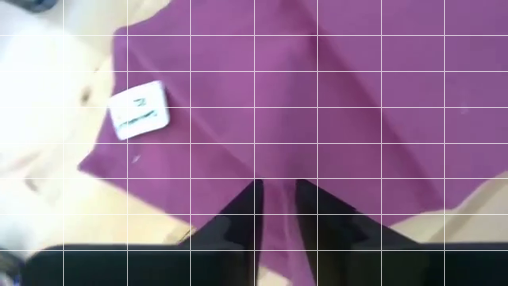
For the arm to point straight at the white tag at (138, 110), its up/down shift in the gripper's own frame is 16 mm up.
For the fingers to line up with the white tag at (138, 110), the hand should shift 95 mm to the left.
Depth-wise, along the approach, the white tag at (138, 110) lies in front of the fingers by 85 mm.
